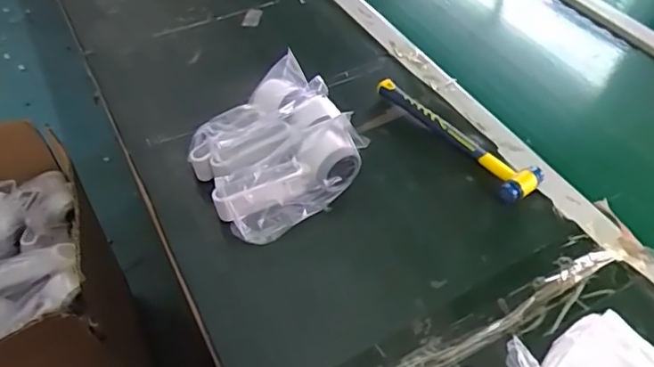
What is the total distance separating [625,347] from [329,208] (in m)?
0.322

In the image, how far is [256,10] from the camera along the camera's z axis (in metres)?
0.896

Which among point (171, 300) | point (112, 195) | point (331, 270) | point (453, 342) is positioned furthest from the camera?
point (112, 195)

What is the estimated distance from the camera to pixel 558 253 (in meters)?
0.576

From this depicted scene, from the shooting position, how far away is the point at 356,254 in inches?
23.06

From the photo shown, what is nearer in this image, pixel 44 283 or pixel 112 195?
pixel 44 283

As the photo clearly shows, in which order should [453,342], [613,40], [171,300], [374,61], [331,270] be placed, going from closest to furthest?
[453,342] → [331,270] → [374,61] → [613,40] → [171,300]

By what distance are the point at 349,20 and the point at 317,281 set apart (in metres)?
0.485

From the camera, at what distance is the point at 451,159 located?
665 millimetres

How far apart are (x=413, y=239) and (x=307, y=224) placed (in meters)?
0.118

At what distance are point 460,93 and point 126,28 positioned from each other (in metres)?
0.535

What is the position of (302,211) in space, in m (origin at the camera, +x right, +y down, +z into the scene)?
(-0.027, 0.031, 0.607)

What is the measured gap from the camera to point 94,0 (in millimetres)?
936

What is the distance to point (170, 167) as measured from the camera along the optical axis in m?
0.657

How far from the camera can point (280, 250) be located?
23.19 inches

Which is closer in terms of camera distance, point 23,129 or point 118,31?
point 118,31

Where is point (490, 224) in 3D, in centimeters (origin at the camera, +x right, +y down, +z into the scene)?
(18.1, 4.5, 60.0)

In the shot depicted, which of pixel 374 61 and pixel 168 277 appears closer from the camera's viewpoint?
pixel 374 61

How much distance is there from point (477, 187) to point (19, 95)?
1802 mm

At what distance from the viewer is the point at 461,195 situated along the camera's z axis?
626 millimetres

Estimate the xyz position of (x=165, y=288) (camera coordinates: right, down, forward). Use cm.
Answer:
(-43.7, 28.3, 146.1)

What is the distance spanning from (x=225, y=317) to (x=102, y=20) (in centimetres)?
59.4

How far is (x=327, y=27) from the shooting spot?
2.861 ft
